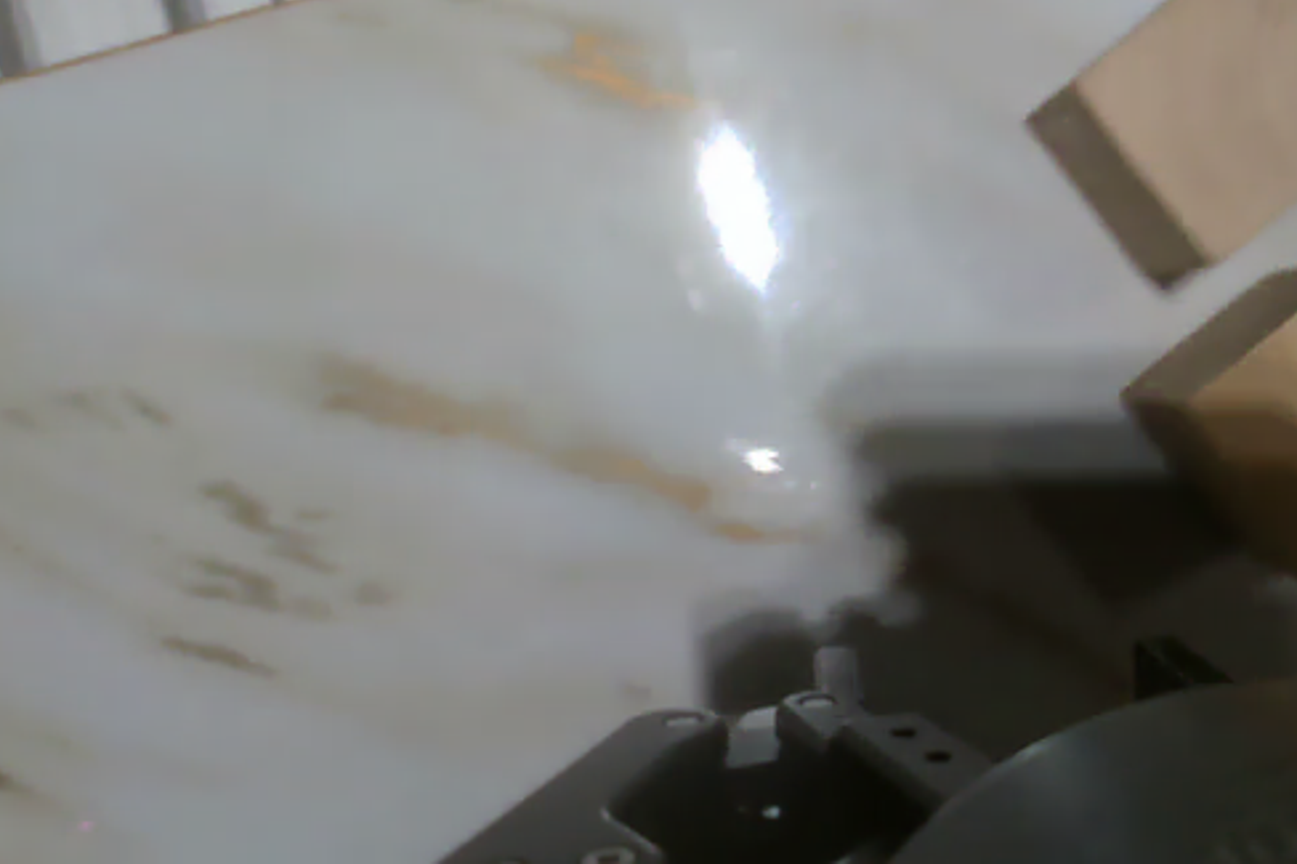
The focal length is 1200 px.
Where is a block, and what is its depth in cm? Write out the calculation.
Location: (1213, 118)
Endpoints: (1142, 25), (1290, 202)
Apparent size = √((1290 - 1142)² + (202 - 25)²) = 231 px
Physical size ≈ 4.7 cm
Distance from the camera = focal length · physical size / apparent size = 1200 · 4.7 / 231 = 24.4 cm
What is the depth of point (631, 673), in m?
0.304
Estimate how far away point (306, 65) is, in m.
0.298
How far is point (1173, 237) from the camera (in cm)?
25.8
